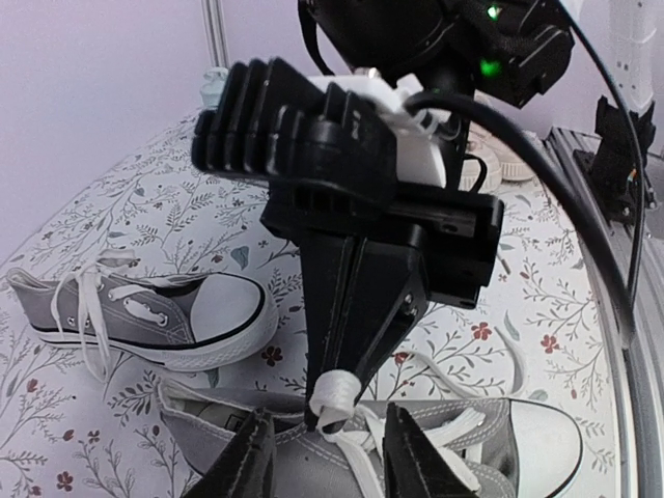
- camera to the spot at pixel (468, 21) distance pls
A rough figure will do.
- 144 millimetres
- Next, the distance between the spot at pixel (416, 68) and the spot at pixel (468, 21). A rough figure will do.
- 42 millimetres
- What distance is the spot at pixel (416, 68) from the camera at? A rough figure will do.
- 147 millimetres
